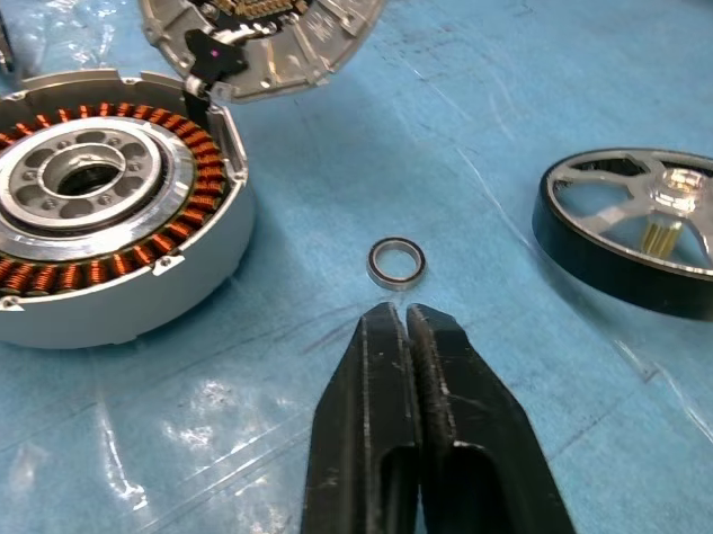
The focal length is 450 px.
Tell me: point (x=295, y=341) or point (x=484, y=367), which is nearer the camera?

The nearer one is point (x=484, y=367).

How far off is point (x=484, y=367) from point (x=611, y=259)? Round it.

roughly 8cm

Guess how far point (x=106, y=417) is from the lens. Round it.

It's about 12cm away.

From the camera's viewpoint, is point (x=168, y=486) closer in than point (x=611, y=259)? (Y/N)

Y.

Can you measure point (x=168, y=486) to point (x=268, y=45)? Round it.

~13cm

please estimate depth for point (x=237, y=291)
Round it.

Estimated at 14cm.

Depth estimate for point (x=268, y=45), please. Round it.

That's 14cm.

